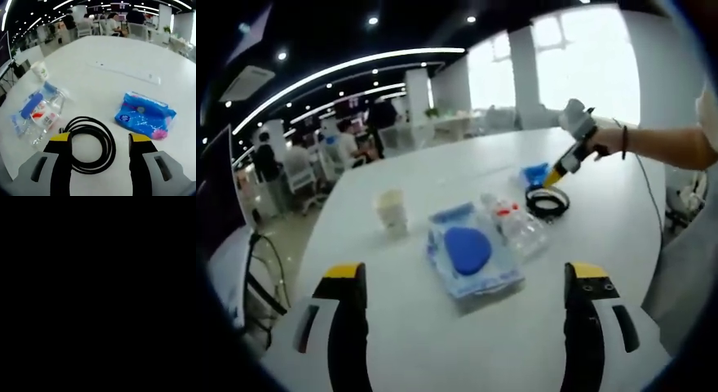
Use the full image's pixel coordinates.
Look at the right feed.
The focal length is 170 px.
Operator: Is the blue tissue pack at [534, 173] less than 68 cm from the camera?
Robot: yep
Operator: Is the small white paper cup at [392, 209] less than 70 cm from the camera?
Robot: yep
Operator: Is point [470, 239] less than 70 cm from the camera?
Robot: yep
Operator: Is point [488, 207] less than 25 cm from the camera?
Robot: nope
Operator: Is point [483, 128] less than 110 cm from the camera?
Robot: nope
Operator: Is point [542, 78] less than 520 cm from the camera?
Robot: yep
